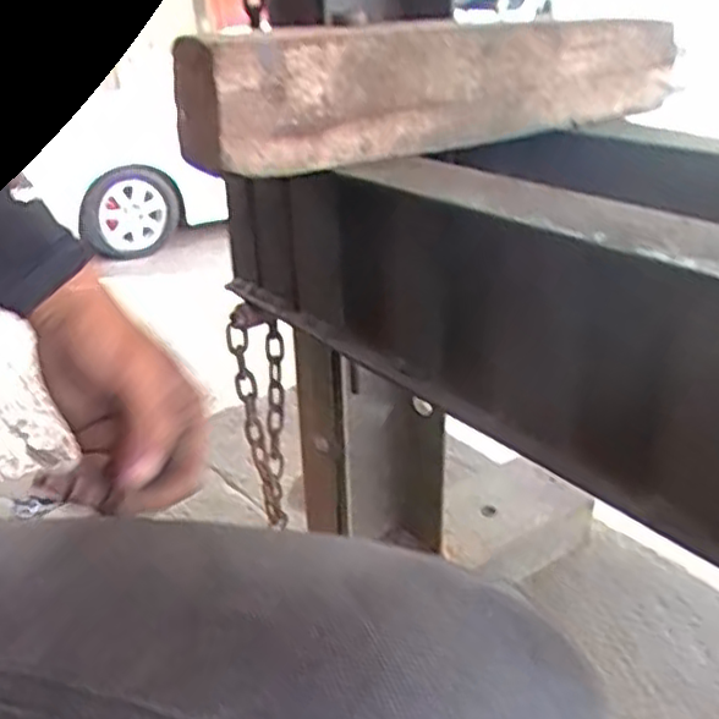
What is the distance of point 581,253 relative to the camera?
0.337m

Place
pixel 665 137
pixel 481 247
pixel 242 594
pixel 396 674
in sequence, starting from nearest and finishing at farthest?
pixel 396 674
pixel 242 594
pixel 481 247
pixel 665 137

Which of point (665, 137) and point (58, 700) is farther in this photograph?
point (665, 137)

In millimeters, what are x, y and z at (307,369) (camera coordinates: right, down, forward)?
(-48, 10, 706)

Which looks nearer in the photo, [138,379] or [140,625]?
[140,625]

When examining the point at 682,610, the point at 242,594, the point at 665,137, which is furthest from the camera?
the point at 682,610

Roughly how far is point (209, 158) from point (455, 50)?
0.558 feet

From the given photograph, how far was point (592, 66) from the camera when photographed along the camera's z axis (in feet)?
1.767

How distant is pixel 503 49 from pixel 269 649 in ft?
1.411

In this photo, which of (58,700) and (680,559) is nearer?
(58,700)

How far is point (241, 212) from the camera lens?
1.949 feet

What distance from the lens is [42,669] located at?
0.232 m

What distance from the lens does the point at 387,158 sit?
1.567ft

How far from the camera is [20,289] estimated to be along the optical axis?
1.421ft

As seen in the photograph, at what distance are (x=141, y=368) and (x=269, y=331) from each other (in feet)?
0.964

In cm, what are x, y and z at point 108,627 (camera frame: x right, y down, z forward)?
(-7.7, 8.2, 23.4)

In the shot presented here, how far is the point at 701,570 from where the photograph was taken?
0.912m

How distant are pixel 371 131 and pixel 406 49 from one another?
0.171 feet

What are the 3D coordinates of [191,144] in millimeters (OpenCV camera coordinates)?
(-100, -128, 459)

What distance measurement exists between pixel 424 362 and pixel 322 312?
109 mm

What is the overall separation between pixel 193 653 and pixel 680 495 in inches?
8.88

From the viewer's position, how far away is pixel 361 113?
463mm

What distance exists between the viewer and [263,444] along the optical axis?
0.705 m
